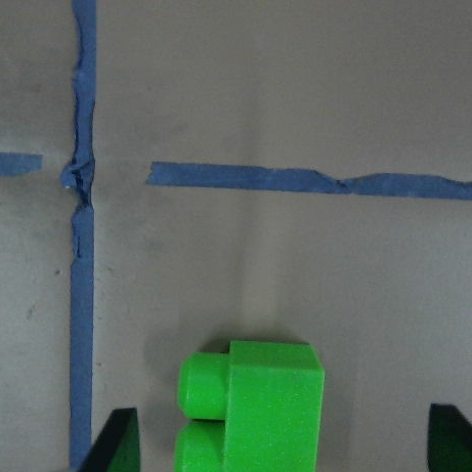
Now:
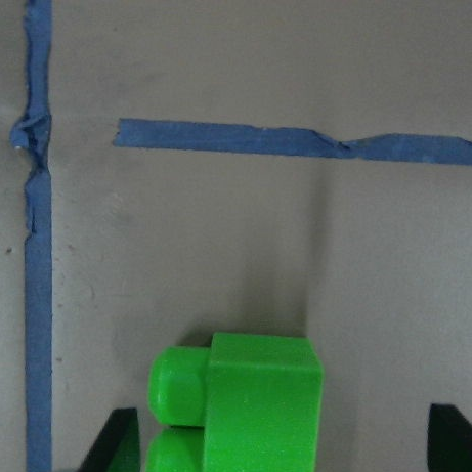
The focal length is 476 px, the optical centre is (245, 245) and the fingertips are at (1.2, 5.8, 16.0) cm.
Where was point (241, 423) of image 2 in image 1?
[255, 417]
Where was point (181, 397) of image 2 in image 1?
[206, 395]
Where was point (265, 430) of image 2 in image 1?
[276, 423]
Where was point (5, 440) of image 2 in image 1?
[52, 433]
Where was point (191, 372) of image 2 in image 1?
[214, 373]
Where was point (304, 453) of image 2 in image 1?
[308, 442]
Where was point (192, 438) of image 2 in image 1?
[215, 430]
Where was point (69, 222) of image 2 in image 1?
[108, 248]
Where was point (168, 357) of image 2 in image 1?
[194, 362]
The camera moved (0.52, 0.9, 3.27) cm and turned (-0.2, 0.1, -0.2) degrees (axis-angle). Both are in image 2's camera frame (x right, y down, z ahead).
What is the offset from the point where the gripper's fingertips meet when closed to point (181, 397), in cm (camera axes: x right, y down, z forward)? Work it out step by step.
Same point in image 1: (206, 395)
Lens distortion: small
With the camera's turn undone = (206, 395) rotated by (0.2, -0.1, 0.2) degrees = (205, 393)
Shift in x = 205 - 181 = 24 px
Pixels from centre = 205 - 245 = -40 px
Depth = (focal length * move right - pixels from centre * move ahead) / shift = (476 * 0.52 - (-40) * 3.27) / 24 = (247.52 - (-130.8)) / 24 = 378.32 / 24 = 15.8 cm
Right of the camera = (x - centre x) * depth / focal length = (181 - 245) * 15.8 / 476 = -2.1 cm
Down from the camera = (y - centre y) * depth / focal length = (397 - 245) * 15.8 / 476 = 5.0 cm
From the fingertips = (right, down, depth) - fingertips = (-2.1, 5.0, 15.8) - (1.2, 5.8, 16.0) = (-3.3, -0.8, -0.2) cm
Between the fingers? maybe
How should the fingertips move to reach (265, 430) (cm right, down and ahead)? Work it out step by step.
Same point in image 1: (276, 423)
Lens distortion: small
With the camera's turn undone = (276, 423) rotated by (0.2, -0.1, 0.2) degrees = (275, 421)
Shift in x = 275 - 265 = 10 px
Pixels from centre = 275 - 245 = 30 px
Depth = (focal length * move right - pixels from centre * move ahead) / shift = (476 * 0.52 - 30 * 3.27) / 10 = (247.52 - 98.1) / 10 = 149.42 / 10 = 14.9 cm
Right of the camera = (x - centre x) * depth / focal length = (265 - 245) * 14.9 / 476 = 0.6 cm
Down from the camera = (y - centre y) * depth / focal length = (430 - 245) * 14.9 / 476 = 5.8 cm
From the fingertips = (right, down, depth) - fingertips = (0.6, 5.8, 14.9) - (1.2, 5.8, 16.0) = (-0.6, 0.0, -1.1) cm
Between the fingers? yes
